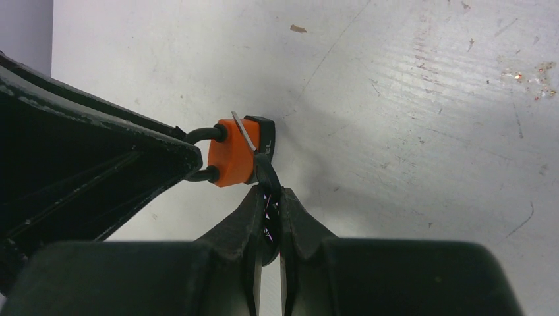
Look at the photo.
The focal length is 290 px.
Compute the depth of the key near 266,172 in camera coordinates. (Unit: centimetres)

The camera is 13.3 centimetres from the key near 266,172.

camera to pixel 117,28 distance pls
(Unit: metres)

The camera is 0.303 metres from pixel 117,28.

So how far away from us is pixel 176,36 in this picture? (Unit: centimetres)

The depth is 24.9 centimetres.

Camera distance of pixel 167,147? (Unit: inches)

Pixel 167,147 sits about 4.9 inches away.

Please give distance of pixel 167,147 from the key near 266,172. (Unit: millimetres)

Approximately 45 millimetres.

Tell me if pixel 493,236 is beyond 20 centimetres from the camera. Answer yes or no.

no

